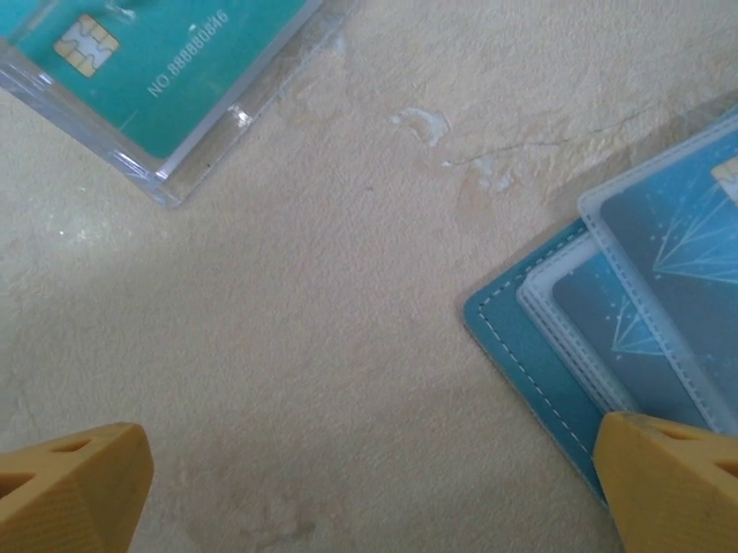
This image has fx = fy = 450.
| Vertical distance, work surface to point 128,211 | 0 inches. |
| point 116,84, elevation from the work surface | 1 inch. |
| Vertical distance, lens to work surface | 4 inches. |
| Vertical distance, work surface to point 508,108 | 0 inches. |
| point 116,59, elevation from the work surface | 1 inch. |
